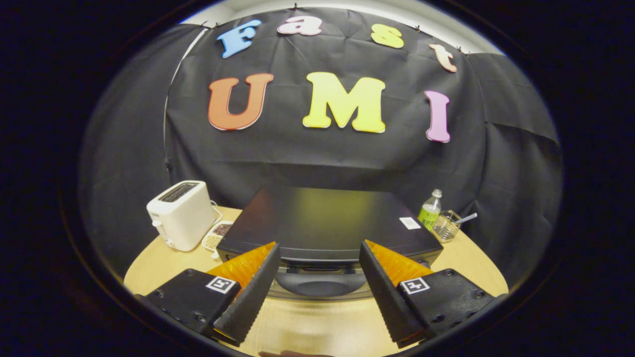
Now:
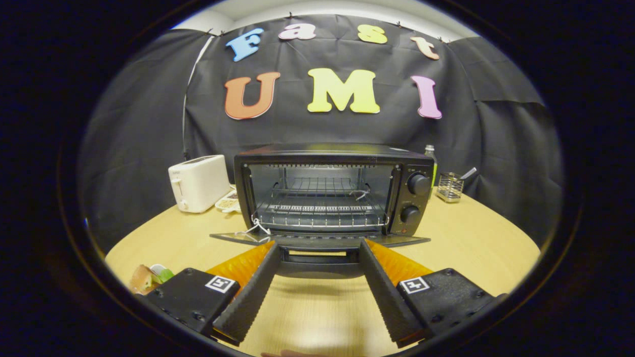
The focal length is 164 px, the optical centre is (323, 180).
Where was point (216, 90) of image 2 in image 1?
[199, 93]
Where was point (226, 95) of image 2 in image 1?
[210, 100]
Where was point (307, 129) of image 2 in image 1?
[300, 147]
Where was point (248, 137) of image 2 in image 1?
[234, 152]
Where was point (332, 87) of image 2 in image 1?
[334, 98]
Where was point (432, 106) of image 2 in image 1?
[442, 128]
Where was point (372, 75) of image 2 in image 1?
[381, 85]
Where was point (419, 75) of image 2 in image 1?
[434, 90]
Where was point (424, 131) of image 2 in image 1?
[428, 155]
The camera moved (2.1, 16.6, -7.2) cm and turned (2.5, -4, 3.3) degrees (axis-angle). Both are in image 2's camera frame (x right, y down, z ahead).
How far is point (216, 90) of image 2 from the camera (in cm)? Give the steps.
In image 1: (199, 93)
Lens distortion: too large to triangulate
Depth by eye ≈ 69.8 cm
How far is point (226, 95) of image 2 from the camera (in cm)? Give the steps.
In image 1: (210, 100)
Lens distortion: too large to triangulate
Depth by eye ≈ 71.7 cm
